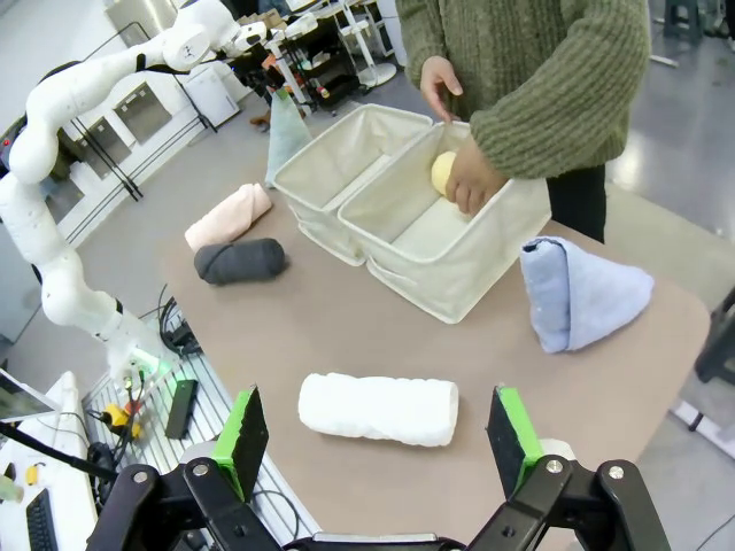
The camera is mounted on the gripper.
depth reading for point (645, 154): 1.77 metres
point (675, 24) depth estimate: 2.32 metres
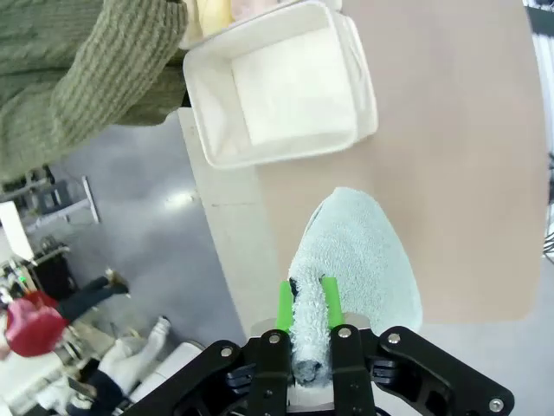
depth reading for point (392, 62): 0.47 metres
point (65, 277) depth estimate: 3.93 metres
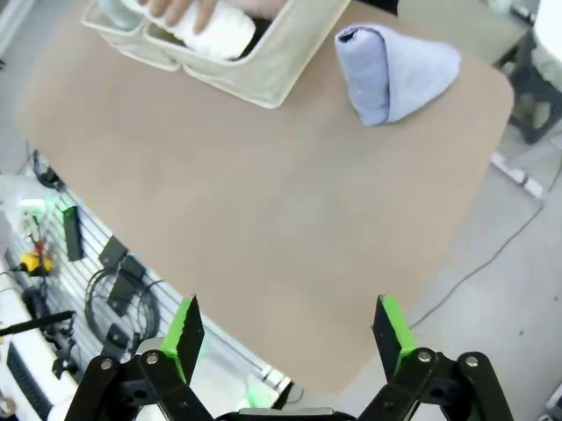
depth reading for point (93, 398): 0.07 metres
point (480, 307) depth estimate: 1.17 metres
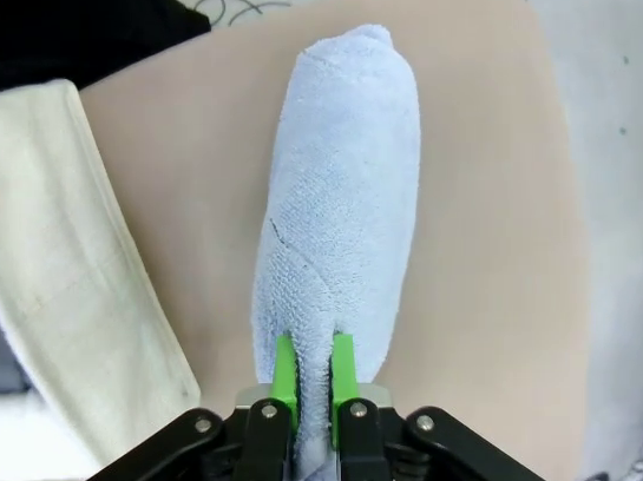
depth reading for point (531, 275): 0.30 metres
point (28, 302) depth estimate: 0.17 metres
